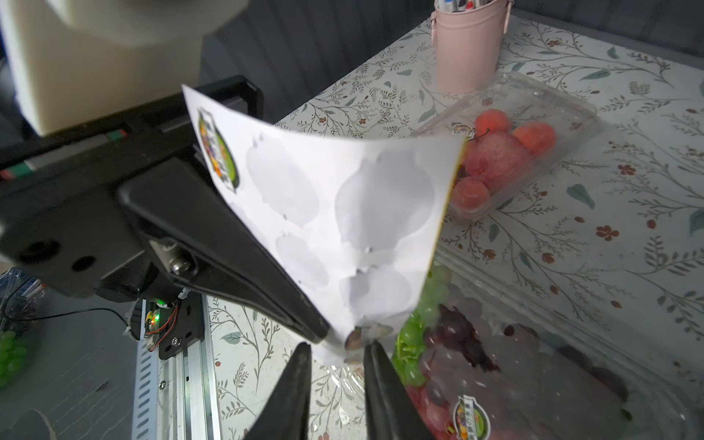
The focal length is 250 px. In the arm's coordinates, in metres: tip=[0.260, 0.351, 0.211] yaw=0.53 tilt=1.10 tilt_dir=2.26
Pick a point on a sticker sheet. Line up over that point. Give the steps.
Sticker sheet: pixel (343, 197)
Spot straight below the gripper: (342, 356)
Error right in the picture: about 0.020 m
Error up in the picture: about 0.021 m
Picture right, in the arm's axes = (cos(yaw), sin(yaw)) = (cos(0.53), sin(0.53)) = (0.863, 0.506)
Picture up, in the arm's axes = (-sin(yaw), cos(yaw)) = (-0.506, 0.863)
Move = error right * picture right + error up * picture up = 0.020 * (0.863, 0.506) + 0.021 * (-0.506, 0.863) = (0.007, 0.028) m
Goal = tip + move = (0.260, 0.351) + (0.007, 0.028) = (0.267, 0.379) m
Distance to move = sqrt(0.007^2 + 0.028^2) = 0.029 m
Lined up before moving (within 0.02 m)? 0.029 >= 0.02, so no
